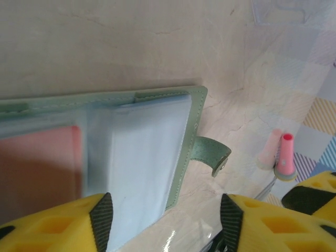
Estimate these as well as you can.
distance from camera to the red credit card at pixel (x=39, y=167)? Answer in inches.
3.0
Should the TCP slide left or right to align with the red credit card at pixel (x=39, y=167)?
left
